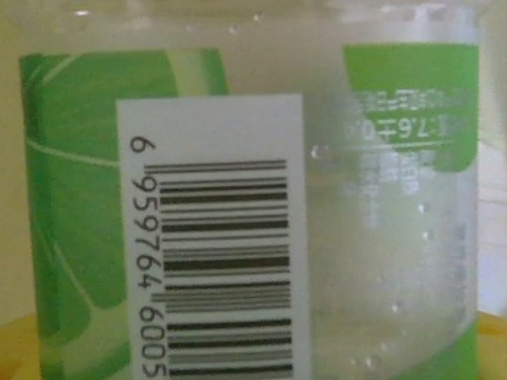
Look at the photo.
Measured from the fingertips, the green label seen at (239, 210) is 0.046 m away.
